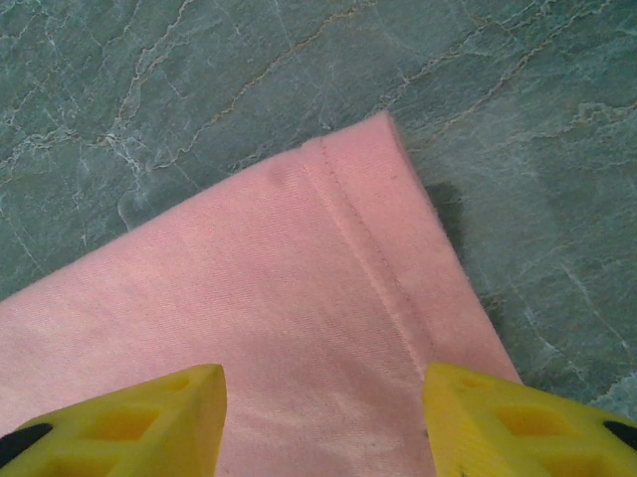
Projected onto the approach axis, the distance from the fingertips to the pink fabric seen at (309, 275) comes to 2 centimetres.
